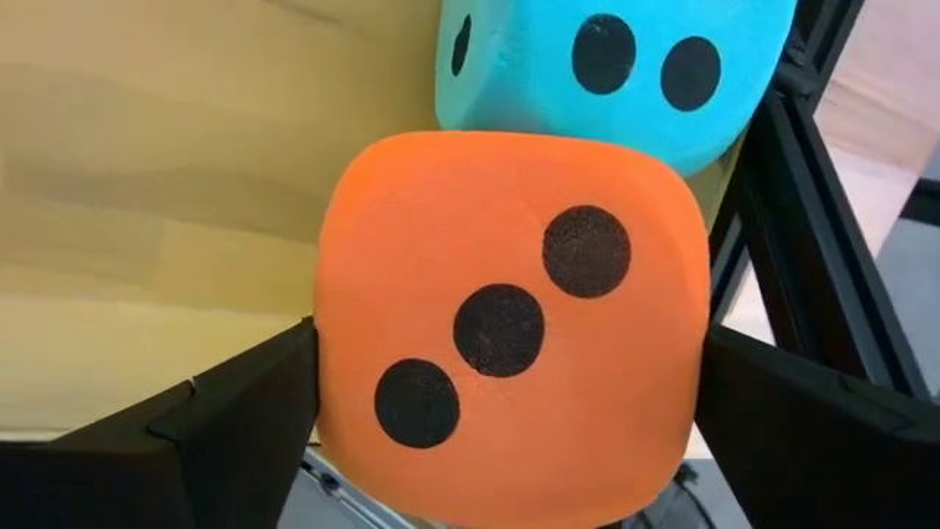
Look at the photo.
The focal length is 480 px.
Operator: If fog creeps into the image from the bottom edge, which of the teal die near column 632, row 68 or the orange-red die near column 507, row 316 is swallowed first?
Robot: the orange-red die
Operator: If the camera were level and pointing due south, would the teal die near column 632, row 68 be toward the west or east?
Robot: west
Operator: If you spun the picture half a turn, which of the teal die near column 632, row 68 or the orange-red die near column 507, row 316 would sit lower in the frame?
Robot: the teal die
